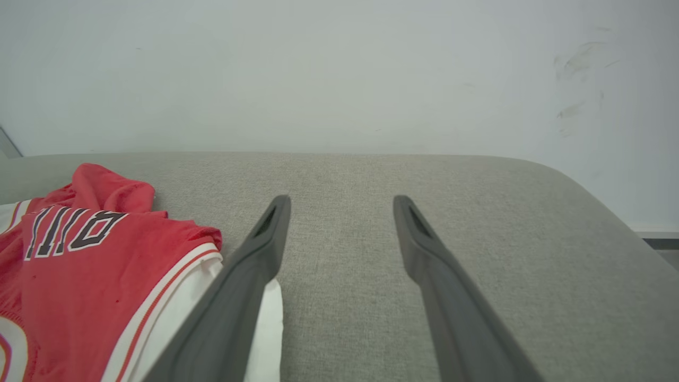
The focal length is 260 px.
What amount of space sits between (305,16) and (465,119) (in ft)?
1.197

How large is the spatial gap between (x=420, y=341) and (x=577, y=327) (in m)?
0.115

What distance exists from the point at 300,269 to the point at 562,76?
57.6 centimetres

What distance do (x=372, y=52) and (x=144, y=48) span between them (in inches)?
18.28

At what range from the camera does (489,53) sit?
45.4cm

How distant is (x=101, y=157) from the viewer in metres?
0.443

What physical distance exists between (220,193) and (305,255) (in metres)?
0.152

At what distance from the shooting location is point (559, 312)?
0.599 ft

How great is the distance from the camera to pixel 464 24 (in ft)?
1.429

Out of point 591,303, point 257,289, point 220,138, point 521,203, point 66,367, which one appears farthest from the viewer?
point 220,138

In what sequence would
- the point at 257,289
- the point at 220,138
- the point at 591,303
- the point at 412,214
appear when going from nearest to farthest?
the point at 257,289
the point at 412,214
the point at 591,303
the point at 220,138

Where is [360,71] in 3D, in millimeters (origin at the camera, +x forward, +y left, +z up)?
(495, -43, 225)

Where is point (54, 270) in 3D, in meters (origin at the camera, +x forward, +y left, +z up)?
(0.172, 0.201, -0.058)

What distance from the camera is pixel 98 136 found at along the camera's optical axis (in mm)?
642

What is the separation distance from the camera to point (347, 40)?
46.9 centimetres

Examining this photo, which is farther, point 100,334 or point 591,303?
point 591,303

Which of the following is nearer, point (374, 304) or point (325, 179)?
point (374, 304)

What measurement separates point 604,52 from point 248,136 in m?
0.707

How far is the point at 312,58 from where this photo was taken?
0.491 m

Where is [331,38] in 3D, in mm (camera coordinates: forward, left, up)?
(471, 13, 274)

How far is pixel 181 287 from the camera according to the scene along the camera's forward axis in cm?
16.2

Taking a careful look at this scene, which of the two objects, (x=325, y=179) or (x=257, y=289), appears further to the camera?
(x=325, y=179)

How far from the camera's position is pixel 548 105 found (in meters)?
0.487
